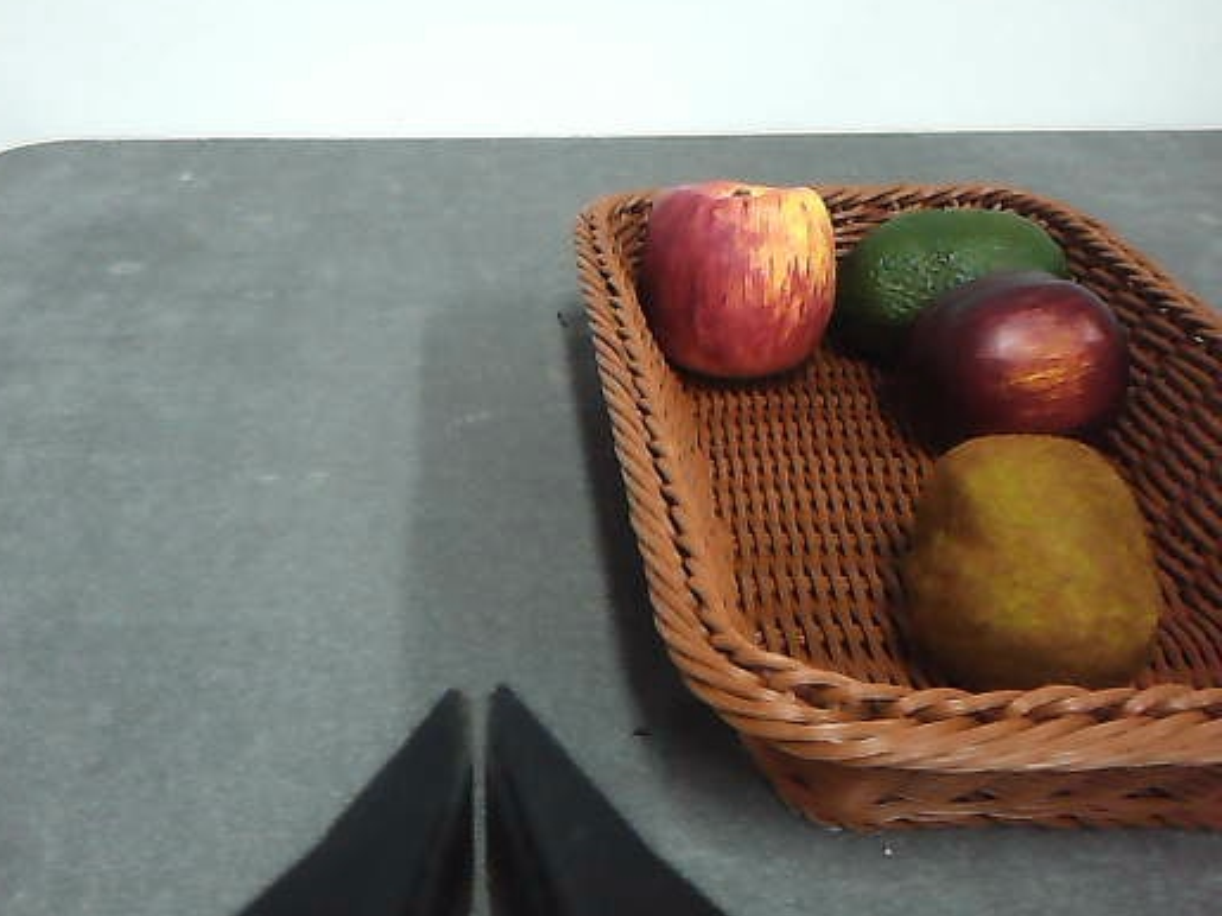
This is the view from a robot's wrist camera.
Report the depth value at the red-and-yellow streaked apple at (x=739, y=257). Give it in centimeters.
~36.7 centimeters.
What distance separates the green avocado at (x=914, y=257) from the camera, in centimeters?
~38.7 centimeters.
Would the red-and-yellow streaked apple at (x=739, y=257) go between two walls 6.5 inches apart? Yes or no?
Yes.
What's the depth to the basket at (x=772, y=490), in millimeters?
~347 millimeters.
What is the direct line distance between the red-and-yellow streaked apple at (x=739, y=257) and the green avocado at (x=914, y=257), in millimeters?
~71 millimeters.
